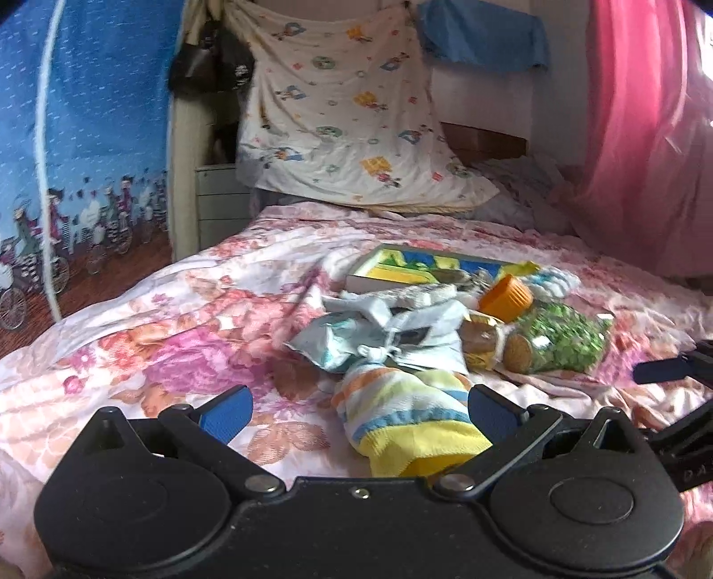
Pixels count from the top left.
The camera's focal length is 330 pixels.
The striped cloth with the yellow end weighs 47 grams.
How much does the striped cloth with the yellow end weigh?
It weighs 47 grams.
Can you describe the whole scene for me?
A bed with a pink and white floral cover fills most of the view, with a pile of mixed items in the middle, including a striped cloth, an orange object and a shallow box. Behind it hang a pale sheet with colourful prints and a blue cloth, with a pink curtain on the right and a blue sheet printed with cyclists on the left. Black gripper parts with blue pads reach in from the bottom and right edges.
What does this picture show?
It shows a robot gripper in front of a floral-covered bed with a small heap of assorted items on it.
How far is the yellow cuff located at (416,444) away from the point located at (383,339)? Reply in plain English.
4.4 inches
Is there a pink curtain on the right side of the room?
Yes, a pink curtain hangs on the right.
